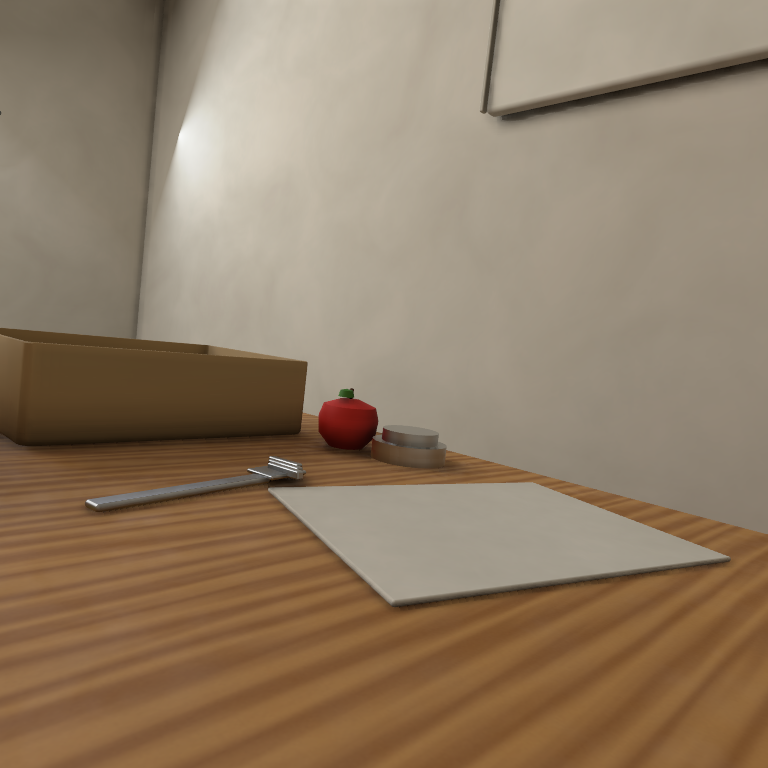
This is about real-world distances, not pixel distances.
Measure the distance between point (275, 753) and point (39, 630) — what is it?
0.408ft

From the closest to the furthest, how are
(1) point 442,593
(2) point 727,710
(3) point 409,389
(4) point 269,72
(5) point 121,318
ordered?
(2) point 727,710 < (1) point 442,593 < (3) point 409,389 < (4) point 269,72 < (5) point 121,318

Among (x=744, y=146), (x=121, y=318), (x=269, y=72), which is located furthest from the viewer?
(x=121, y=318)

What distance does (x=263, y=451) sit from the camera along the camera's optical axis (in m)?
0.66

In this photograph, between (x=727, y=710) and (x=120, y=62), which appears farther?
(x=120, y=62)

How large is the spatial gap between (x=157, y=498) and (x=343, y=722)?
0.27 metres

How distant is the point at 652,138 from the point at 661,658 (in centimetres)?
121.0

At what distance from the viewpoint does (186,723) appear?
19.9 cm

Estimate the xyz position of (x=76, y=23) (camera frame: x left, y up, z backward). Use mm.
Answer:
(1339, 1570, -2532)

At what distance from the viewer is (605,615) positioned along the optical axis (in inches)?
12.76

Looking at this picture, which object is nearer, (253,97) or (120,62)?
(253,97)

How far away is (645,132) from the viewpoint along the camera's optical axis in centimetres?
122.3

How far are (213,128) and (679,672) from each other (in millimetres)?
2623

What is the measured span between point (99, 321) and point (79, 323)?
0.294ft

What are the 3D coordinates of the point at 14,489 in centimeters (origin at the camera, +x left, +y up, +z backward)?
(27.0, -7.7, -42.4)

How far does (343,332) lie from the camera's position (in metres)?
1.85

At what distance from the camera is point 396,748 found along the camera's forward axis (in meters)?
0.20

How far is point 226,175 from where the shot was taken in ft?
7.74

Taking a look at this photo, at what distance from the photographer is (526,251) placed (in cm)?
140.9

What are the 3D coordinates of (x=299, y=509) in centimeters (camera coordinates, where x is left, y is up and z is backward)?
(6.4, -9.5, -44.1)

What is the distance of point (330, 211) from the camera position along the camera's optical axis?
1.91m

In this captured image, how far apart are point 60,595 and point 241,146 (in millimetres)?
2298

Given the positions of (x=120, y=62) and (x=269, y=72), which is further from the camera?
(x=120, y=62)
